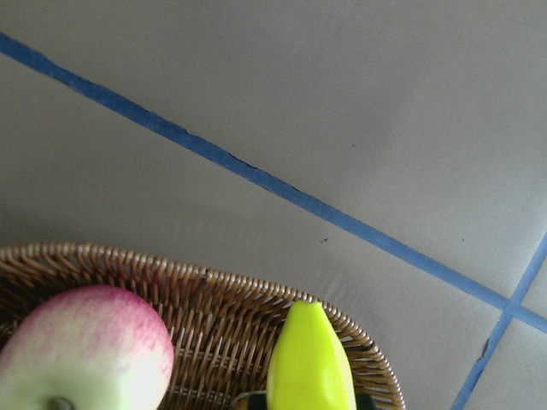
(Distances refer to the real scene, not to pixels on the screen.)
Input: How far would I have to move to get from pixel (386, 43) to pixel (289, 295) in a straight line?
Output: roughly 172 mm
Input: What's the camera depth reading for pixel (197, 360)?
Output: roughly 253 mm
Input: pixel (289, 295) further from lens than pixel (402, 298)
Output: no
